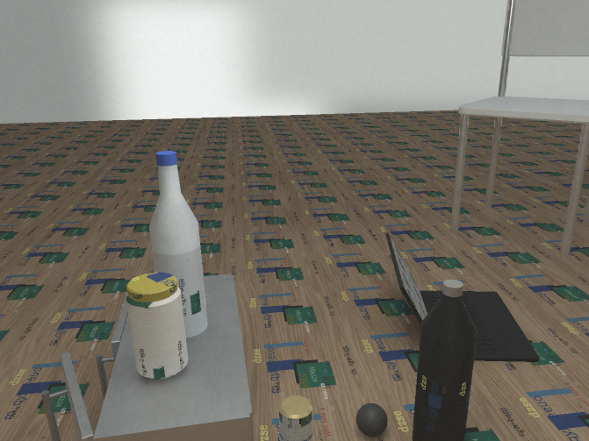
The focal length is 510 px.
the ball at x=371, y=419 depth (from camera):
34.3 inches
farther item, the bottle at x=178, y=244 vs the surface at x=135, y=259:
The surface at x=135, y=259
the can at x=296, y=438 camera distance:
30.4 inches
